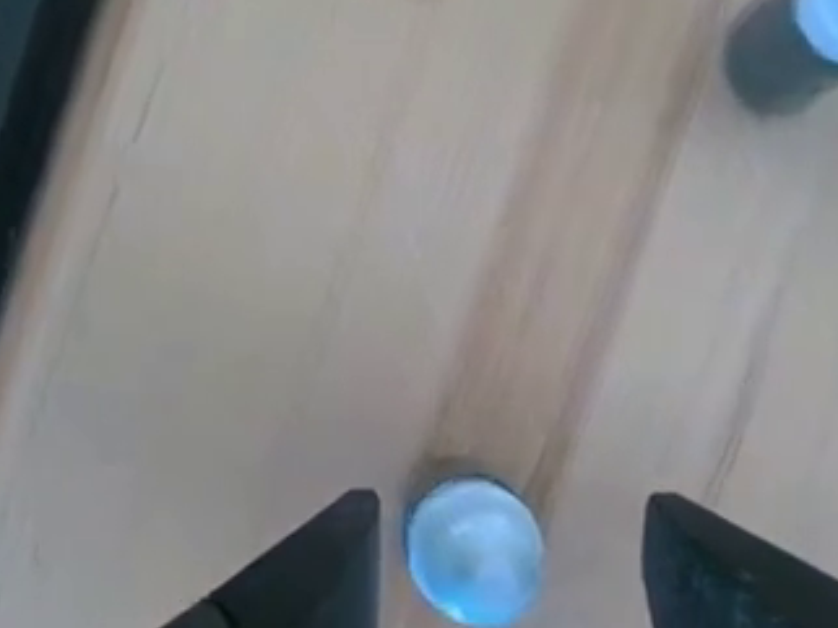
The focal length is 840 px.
The gap from the gripper tips to the bottle seen at (x=469, y=522) is around 6 millimetres.
